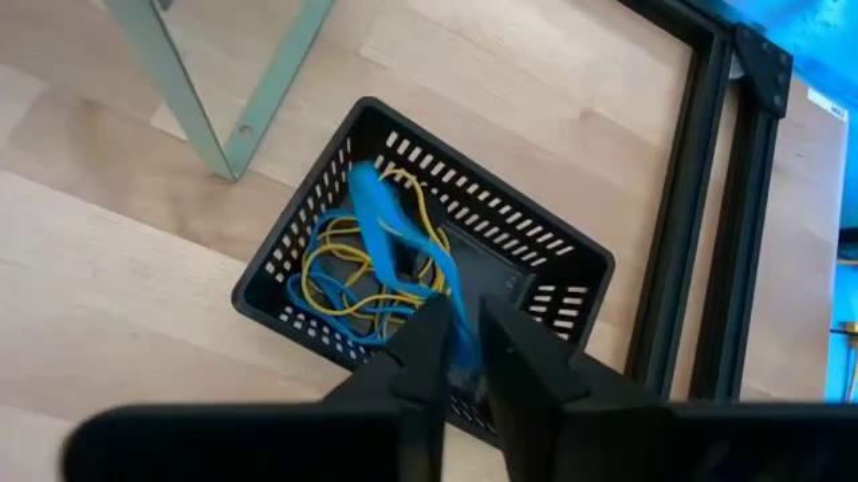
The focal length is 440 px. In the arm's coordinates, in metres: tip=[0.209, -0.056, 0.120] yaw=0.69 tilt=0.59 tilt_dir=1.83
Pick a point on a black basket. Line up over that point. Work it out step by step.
Black basket: pixel (526, 259)
Where the gripper would land: (382, 314)
Gap right in the picture ≈ 0.086 m
Gap up in the picture ≈ 0.033 m
Picture right, in the arm's axes = (cos(yaw), sin(yaw)) = (cos(0.69), sin(0.69)) = (0.771, 0.637)
Picture up, in the arm's axes = (-sin(yaw), cos(yaw)) = (-0.637, 0.771)
Move = gap right * picture right + gap up * picture up = 0.086 * (0.771, 0.637) + 0.033 * (-0.637, 0.771) = (0.045, 0.080) m
Target = tip + move = (0.209, -0.056) + (0.045, 0.080) = (0.254, 0.024) m
Distance to move = sqrt(0.045^2 + 0.080^2) = 0.092 m
Lined up already (within 0.02 m)? 0.092 >= 0.02, so no
